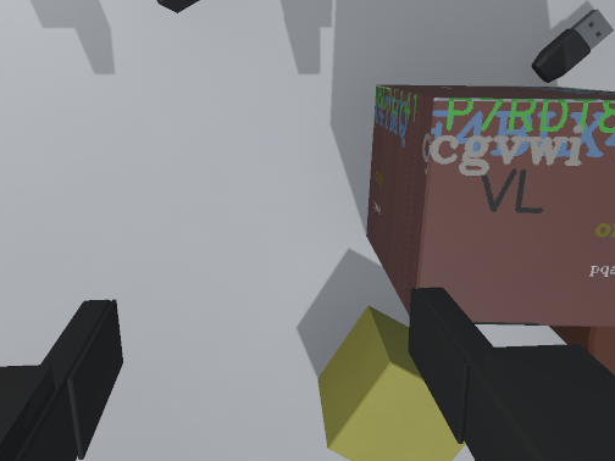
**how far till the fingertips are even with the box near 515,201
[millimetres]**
22 mm.

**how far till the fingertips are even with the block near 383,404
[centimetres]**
5.7 cm.

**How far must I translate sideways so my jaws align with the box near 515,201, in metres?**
Right: 0.076 m.

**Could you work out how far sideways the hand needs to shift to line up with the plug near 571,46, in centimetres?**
Right: 13.3 cm.

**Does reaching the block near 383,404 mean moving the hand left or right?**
Right.

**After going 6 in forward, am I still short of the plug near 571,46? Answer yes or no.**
No.

